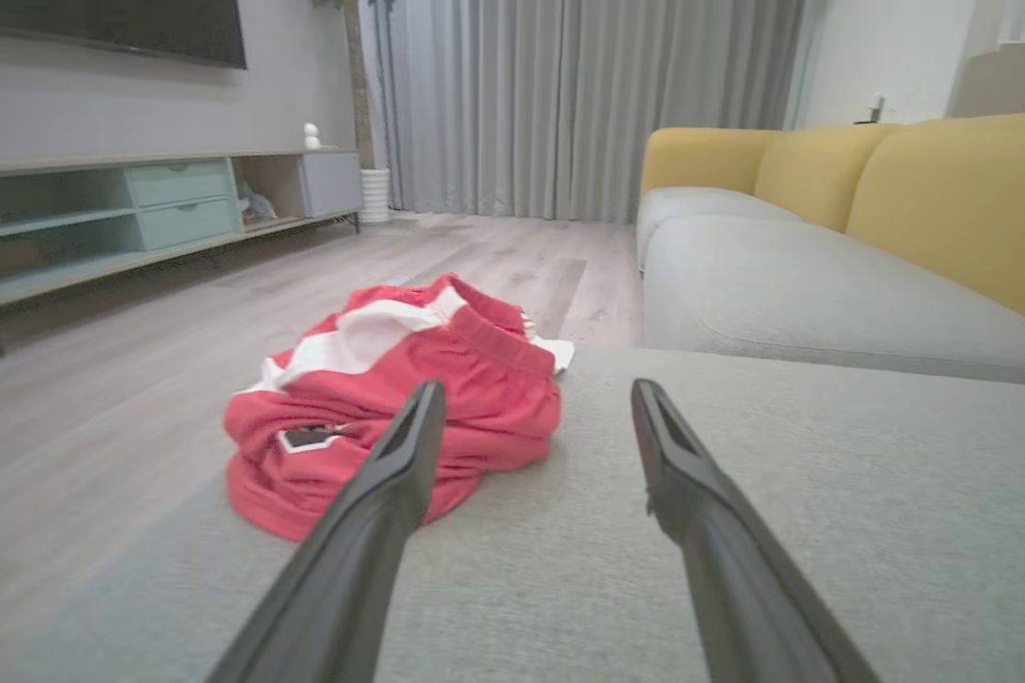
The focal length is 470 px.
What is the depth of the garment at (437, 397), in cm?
28.3
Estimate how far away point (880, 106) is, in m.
1.903
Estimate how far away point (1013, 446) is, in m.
0.308
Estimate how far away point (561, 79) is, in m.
3.339
